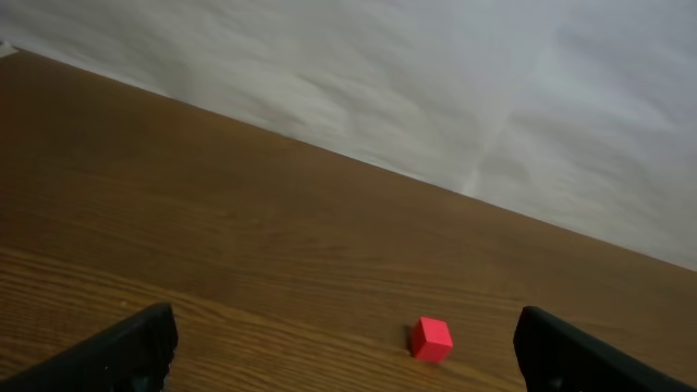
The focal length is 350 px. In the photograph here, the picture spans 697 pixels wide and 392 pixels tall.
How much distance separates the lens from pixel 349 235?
436 millimetres

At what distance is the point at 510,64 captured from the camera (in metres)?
0.546

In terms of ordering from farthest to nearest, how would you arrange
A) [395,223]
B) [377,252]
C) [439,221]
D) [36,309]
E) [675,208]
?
1. [675,208]
2. [439,221]
3. [395,223]
4. [377,252]
5. [36,309]

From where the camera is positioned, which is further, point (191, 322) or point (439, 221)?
point (439, 221)

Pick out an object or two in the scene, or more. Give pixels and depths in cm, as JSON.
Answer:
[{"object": "red cube", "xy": [431, 338], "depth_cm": 30.7}]

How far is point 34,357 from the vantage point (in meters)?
0.221

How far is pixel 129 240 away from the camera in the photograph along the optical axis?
320 mm

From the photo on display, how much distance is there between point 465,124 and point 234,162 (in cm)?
38.3

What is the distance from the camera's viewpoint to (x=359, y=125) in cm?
61.2

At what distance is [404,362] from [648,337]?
0.389m

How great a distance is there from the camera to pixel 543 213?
0.677 metres

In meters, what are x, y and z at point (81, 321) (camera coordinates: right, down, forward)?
(-0.185, 0.089, 0.248)

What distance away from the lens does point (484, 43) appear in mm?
533

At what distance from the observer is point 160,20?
541 millimetres

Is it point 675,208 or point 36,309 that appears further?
point 675,208

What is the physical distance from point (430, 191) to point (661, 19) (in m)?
0.405

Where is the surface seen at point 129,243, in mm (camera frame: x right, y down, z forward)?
(-193, 42, 318)

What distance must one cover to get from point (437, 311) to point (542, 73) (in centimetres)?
42.1
